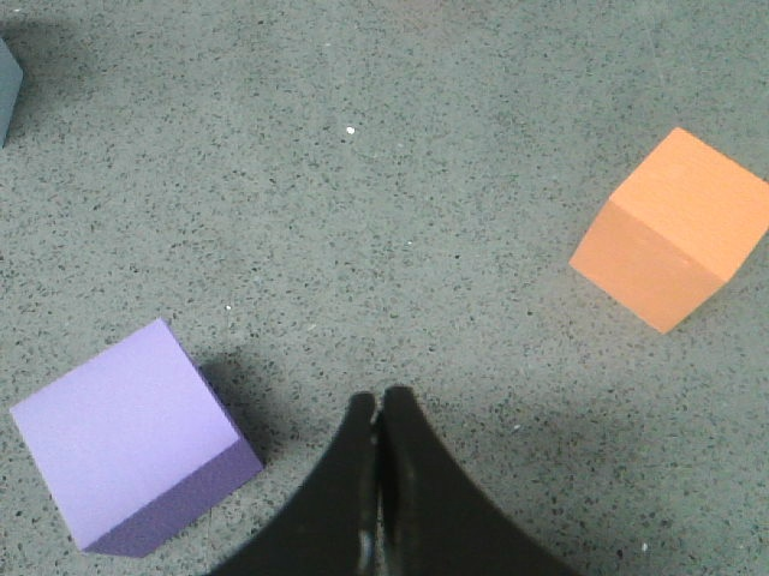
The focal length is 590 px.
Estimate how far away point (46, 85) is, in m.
0.37
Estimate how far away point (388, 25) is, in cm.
40.1
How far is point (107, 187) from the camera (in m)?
0.33
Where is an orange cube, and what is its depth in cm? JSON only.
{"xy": [674, 233], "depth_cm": 25.9}
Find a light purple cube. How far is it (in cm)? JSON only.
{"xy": [137, 449], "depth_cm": 21.1}
